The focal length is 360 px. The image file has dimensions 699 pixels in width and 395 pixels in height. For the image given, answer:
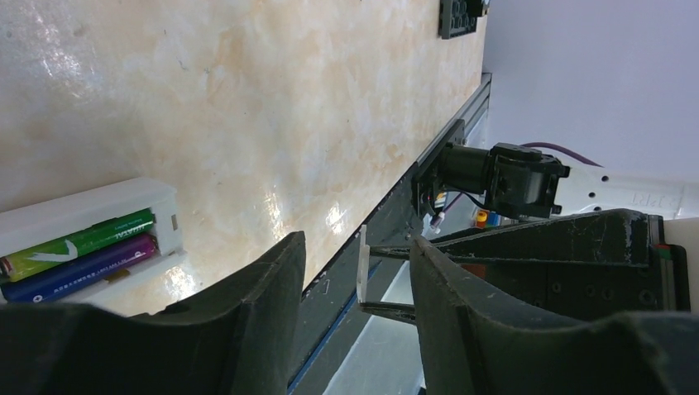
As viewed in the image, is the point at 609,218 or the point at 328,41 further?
the point at 328,41

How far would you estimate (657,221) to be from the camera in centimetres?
13.5

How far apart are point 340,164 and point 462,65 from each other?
1.122 feet

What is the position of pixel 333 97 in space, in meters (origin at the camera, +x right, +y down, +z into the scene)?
(-0.011, -0.072, 0.257)

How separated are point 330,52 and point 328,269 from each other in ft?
0.557

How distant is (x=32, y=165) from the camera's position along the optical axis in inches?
4.61

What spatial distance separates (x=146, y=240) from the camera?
0.137 meters

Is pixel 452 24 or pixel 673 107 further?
pixel 673 107

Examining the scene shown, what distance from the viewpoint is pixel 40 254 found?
10.7cm

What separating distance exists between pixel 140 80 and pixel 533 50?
686 mm

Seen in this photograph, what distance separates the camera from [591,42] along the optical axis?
23.12 inches

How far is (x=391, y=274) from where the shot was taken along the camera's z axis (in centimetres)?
42.5

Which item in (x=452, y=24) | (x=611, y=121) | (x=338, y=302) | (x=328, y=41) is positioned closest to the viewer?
(x=328, y=41)

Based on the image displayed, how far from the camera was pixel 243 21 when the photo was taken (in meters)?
0.176

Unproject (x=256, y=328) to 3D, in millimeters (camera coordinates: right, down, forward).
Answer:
(-20, 29, 79)

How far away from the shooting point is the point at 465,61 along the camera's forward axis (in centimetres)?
53.2

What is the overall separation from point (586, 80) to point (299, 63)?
2.022 feet

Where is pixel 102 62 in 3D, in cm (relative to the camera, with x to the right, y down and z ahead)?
(-8.8, -4.8, 12.8)

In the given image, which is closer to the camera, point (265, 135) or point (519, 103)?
point (265, 135)

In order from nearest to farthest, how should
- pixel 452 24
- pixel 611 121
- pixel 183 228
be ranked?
pixel 183 228, pixel 452 24, pixel 611 121

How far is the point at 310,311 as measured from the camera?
288 mm

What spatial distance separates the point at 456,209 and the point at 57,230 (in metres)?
0.618
